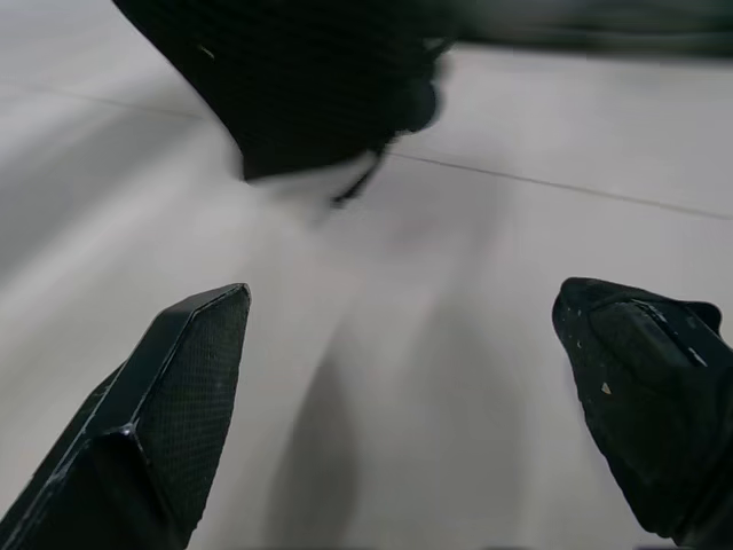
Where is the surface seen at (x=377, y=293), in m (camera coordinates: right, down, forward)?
(0.005, 0.007, 0.149)

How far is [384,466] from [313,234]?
93mm

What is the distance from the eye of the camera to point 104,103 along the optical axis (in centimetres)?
26.6

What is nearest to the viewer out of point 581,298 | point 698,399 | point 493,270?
point 698,399

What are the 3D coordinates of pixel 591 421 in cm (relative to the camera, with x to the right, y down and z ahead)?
(4.2, 2.7, 8.3)

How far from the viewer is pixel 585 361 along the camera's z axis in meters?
0.084

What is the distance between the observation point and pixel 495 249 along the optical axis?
0.541ft

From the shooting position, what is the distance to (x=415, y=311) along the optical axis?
0.471 feet

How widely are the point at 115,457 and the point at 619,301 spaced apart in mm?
79

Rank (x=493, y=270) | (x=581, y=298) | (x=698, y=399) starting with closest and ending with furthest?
(x=698, y=399), (x=581, y=298), (x=493, y=270)

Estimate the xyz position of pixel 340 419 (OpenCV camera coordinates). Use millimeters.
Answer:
(-5, 37, 116)

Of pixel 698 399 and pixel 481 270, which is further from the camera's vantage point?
pixel 481 270

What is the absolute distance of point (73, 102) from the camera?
0.269 metres

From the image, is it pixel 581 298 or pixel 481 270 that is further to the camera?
pixel 481 270

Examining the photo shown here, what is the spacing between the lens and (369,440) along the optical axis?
11.1cm

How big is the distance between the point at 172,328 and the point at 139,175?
0.540 ft

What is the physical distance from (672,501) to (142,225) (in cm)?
18.4

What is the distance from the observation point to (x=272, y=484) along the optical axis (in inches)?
4.03

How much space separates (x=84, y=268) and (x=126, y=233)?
0.022m

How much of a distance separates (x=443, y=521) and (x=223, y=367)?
57 millimetres

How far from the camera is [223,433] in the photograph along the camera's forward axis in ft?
0.269

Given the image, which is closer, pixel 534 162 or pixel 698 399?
pixel 698 399

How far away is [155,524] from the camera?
6.1cm
